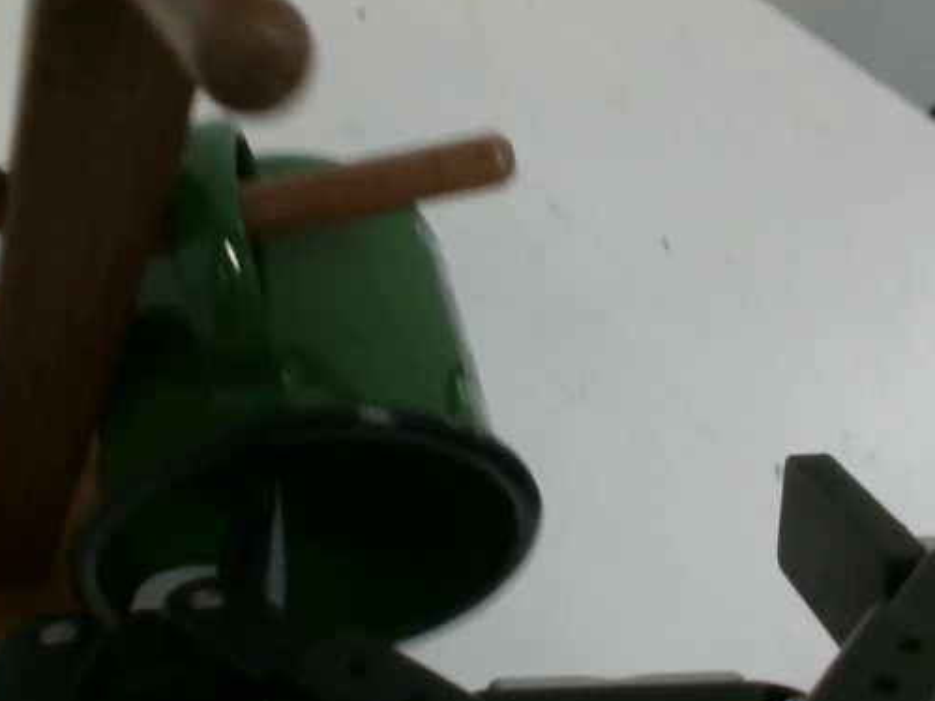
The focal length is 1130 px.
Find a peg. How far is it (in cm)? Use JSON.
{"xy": [385, 178], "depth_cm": 18.3}
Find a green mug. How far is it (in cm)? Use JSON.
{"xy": [353, 323], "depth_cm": 19.5}
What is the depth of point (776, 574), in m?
0.384
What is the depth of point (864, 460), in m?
0.428
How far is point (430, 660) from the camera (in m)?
0.324
